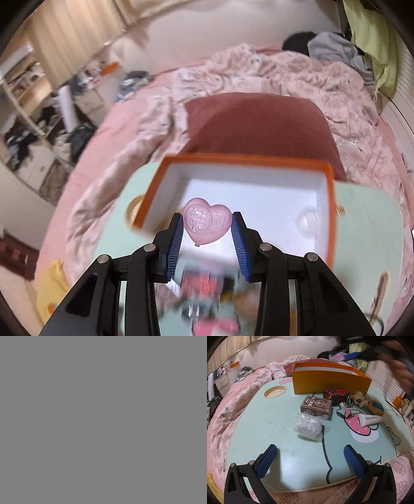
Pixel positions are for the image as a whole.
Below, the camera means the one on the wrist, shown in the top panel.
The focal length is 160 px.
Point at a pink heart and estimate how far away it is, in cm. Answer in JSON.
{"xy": [207, 221], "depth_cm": 11.1}
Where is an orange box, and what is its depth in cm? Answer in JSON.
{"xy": [331, 207], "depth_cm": 13.3}
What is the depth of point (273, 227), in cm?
19.5
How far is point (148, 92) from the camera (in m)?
0.99
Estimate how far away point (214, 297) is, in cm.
14.6
